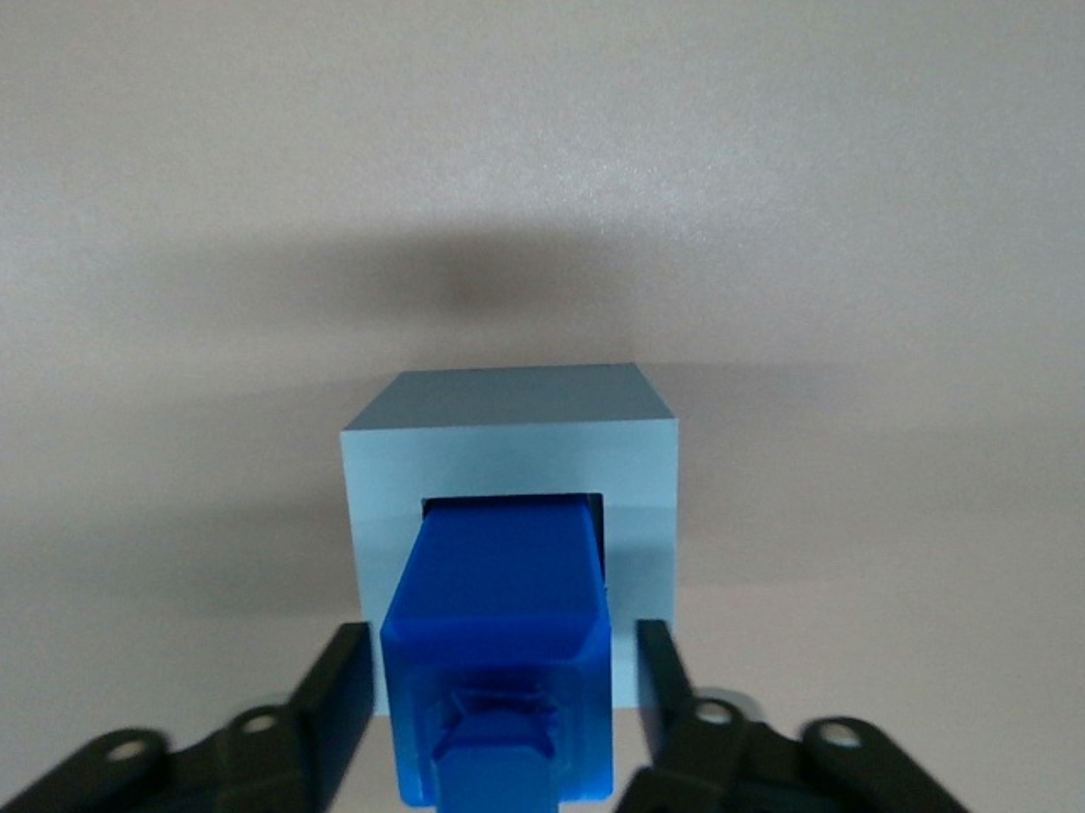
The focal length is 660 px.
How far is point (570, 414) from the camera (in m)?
0.178
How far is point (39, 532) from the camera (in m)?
0.261
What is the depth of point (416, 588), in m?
0.143
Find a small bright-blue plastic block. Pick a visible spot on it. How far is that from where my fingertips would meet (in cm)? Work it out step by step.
Where the fingertips would meet: pixel (509, 631), depth ≈ 15.5 cm
Small bright-blue plastic block: pixel (495, 634), depth ≈ 13.0 cm
Forward = object depth - fingertip depth = 13.0 - 15.5 = -2.5 cm
Right of the fingertips ≈ -0.1 cm
Down from the fingertips ≈ -0.8 cm
Straight-line distance = √(forward² + right² + down²) = √((-2.5)² + (-0.1)² + (-0.8)²) = 2.6 cm
